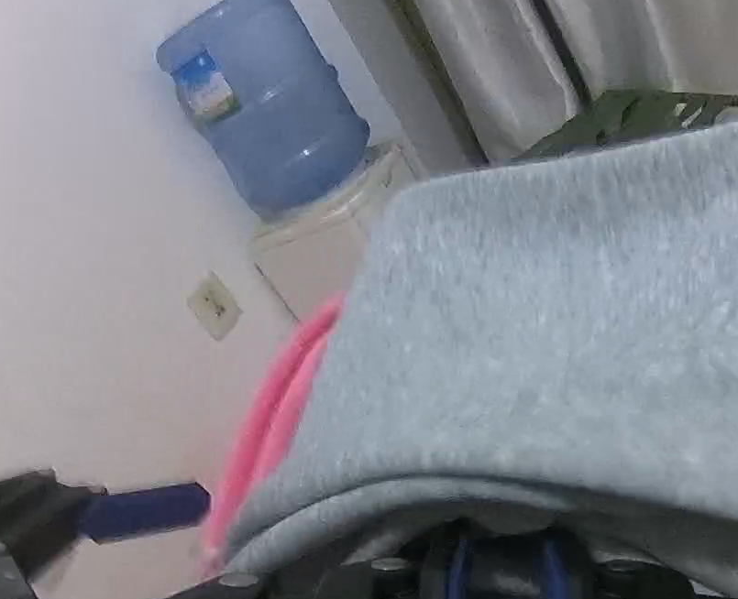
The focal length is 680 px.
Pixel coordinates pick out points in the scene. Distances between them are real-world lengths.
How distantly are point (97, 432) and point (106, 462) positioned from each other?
0.04 meters

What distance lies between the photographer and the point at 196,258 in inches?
43.93

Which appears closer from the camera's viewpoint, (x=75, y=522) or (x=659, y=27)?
(x=75, y=522)

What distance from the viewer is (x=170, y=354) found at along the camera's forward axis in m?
1.05

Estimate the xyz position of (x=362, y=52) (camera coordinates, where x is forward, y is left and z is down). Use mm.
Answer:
(1461, 30, -546)

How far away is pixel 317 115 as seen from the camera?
1116mm

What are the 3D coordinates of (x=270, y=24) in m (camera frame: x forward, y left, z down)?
(1.092, 0.177, -0.463)

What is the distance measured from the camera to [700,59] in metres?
0.99

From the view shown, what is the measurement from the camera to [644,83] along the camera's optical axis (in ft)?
3.50

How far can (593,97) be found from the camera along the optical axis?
1.13m

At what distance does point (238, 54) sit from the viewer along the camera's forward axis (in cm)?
107.4

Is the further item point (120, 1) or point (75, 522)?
point (120, 1)

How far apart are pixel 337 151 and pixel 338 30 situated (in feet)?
1.45

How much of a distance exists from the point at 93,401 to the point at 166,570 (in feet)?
0.90

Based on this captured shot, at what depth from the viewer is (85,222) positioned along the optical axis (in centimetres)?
97.1

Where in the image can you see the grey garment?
(636, 321)

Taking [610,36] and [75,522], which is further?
[610,36]

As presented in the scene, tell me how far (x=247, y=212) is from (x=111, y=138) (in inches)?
11.40
